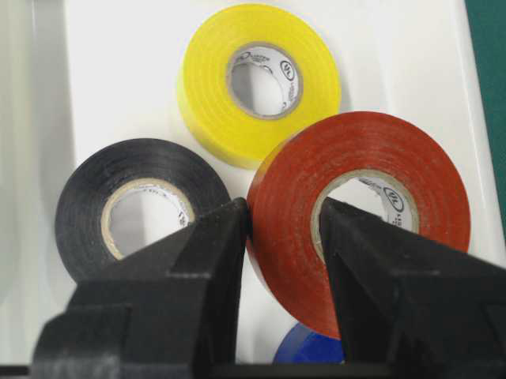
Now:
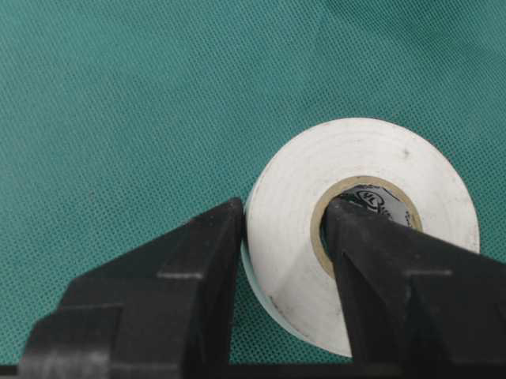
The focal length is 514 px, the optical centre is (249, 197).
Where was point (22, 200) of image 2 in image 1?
out of view
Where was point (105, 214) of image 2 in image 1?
out of view
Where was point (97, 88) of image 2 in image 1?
out of view
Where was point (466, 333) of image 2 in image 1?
on the gripper
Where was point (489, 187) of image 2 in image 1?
out of view
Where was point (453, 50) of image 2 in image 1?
out of view
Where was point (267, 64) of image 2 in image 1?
out of view
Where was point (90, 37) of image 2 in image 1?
out of view
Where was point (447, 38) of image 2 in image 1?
out of view
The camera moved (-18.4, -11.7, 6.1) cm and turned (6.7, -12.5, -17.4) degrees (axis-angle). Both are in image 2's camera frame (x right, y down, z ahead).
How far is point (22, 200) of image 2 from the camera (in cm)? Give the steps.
Same point in image 1: out of view, so can't triangulate
Estimated depth ≈ 16.5 cm
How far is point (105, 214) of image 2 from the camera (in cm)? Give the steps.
Same point in image 1: out of view, so can't triangulate
Estimated depth ≈ 16.8 cm
